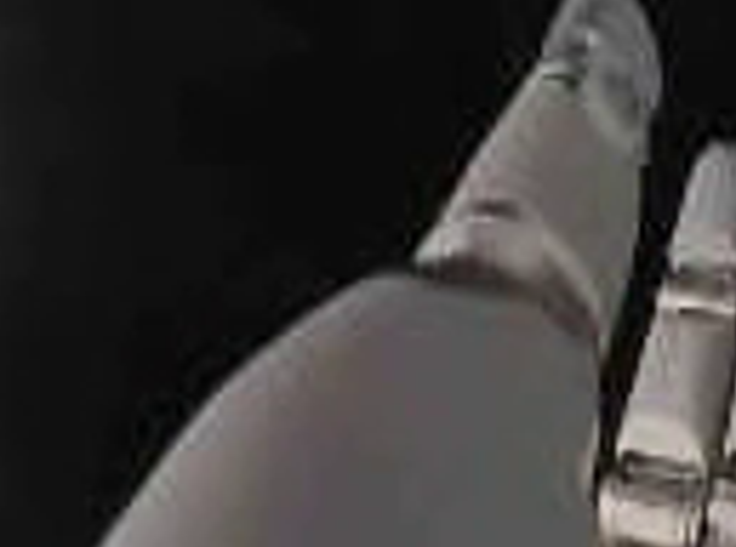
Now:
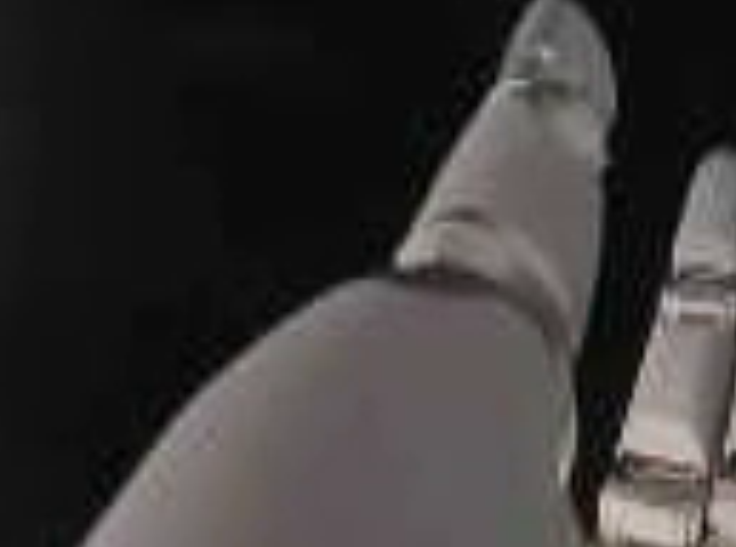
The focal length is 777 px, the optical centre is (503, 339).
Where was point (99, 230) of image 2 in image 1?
[105, 226]
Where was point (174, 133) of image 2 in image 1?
[176, 122]
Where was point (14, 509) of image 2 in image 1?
[31, 515]
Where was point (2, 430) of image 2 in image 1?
[17, 435]
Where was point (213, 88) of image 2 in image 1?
[215, 72]
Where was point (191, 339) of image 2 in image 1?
[201, 333]
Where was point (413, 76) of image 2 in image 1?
[420, 48]
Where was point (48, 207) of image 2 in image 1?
[53, 205]
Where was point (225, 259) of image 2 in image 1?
[233, 249]
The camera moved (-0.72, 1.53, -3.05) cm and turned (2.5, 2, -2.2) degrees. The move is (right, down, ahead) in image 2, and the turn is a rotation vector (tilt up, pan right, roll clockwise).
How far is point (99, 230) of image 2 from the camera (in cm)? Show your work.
In image 1: (105, 226)
Lens distortion: too large to triangulate
Depth ≈ 84.2 cm
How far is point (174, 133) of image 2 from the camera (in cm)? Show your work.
In image 1: (176, 122)
Lens distortion: too large to triangulate
Depth ≈ 83.3 cm
